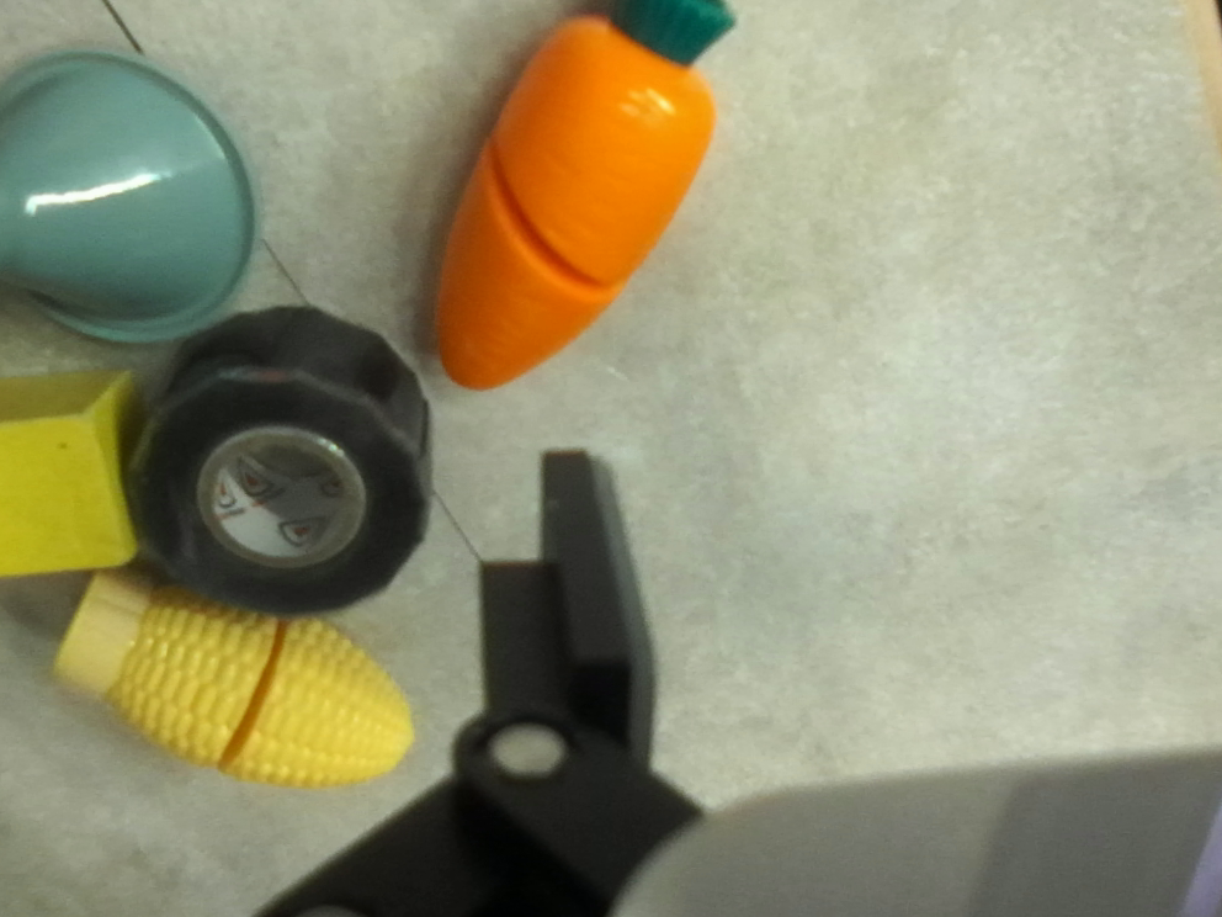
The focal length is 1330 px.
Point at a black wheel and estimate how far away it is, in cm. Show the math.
Location: (279, 462)
Opposite edges: (279, 308), (279, 614)
Span in the image = 614 - 308 = 306 px
True span ~ 5.9 cm
Distance = focal length * true span / span in the image = 1330 * 5.9 / 306 = 25.6 cm
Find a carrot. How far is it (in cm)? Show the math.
Location: (585, 173)
Opposite edges: (490, 129), (665, 229)
Span in the image = sqrt((665 - 490)**2 + (229 - 129)**2) = 202 px
True span ~ 3.4 cm
Distance = focal length * true span / span in the image = 1330 * 3.4 / 202 = 22.4 cm
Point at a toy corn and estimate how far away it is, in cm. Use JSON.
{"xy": [239, 684], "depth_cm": 26.7}
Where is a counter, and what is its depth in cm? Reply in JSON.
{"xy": [903, 292], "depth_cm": 26.1}
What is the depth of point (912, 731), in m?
0.322
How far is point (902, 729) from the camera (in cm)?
32.2
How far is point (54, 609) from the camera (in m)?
0.296
